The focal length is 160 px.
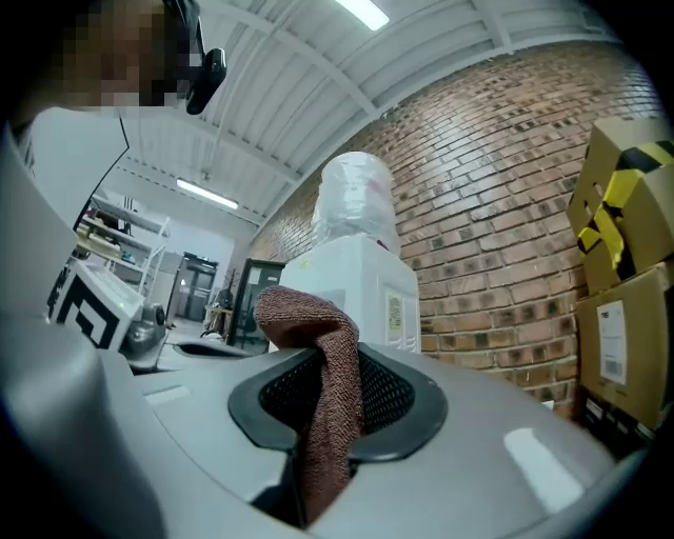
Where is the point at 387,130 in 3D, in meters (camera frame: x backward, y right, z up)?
(-1.022, 0.385, 1.077)

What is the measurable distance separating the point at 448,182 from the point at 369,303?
69.5 cm

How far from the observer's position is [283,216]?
7.078ft

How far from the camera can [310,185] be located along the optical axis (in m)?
1.78

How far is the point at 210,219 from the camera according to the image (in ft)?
10.17

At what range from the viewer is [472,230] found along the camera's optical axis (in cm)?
46.9

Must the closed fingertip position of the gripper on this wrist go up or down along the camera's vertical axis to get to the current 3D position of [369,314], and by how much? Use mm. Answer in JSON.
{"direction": "down", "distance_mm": 24}

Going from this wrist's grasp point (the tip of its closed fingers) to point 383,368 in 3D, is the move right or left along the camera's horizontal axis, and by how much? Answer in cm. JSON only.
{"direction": "right", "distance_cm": 3.0}

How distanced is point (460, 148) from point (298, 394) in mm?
999

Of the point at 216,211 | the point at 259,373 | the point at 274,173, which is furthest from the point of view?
the point at 216,211

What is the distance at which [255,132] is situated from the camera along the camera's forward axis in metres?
1.68

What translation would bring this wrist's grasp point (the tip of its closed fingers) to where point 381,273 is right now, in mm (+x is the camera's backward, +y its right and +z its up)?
(-184, 87, 36)

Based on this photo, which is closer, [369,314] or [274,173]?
[369,314]

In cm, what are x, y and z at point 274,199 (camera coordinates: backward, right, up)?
(-294.5, -129.9, 130.4)

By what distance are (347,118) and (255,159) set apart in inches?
55.73

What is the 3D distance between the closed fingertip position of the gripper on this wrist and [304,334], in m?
0.02

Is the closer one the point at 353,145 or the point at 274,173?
the point at 353,145

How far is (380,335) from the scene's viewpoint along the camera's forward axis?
0.25m

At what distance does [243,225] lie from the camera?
3609 mm

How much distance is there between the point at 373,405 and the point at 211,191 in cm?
344.2

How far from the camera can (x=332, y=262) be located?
0.958 ft

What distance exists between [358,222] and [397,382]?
1.227ft

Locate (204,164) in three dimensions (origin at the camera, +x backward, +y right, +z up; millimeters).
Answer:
(-1997, -2329, 1730)

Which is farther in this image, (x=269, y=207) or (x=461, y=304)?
(x=269, y=207)

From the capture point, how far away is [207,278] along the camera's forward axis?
3333 millimetres

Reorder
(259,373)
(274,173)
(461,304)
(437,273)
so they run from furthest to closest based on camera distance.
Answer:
(274,173) > (437,273) > (461,304) > (259,373)

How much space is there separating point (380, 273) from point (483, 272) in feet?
1.36
